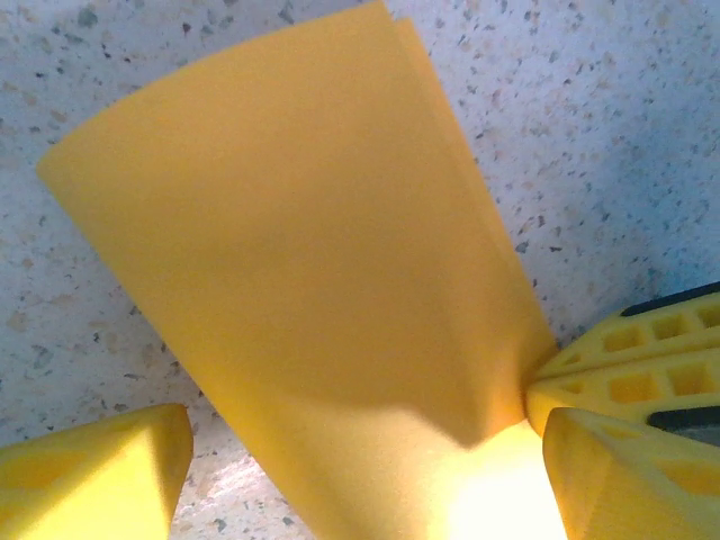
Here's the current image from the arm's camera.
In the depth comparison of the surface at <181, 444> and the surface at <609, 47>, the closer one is the surface at <181, 444>.
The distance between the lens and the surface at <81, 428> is eight centimetres.
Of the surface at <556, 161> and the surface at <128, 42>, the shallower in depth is the surface at <128, 42>.
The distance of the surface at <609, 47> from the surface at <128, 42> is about thirteen centimetres.
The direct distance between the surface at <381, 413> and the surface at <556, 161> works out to nine centimetres.
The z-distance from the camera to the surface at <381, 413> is eleven centimetres.
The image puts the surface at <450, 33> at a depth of eleven centimetres.
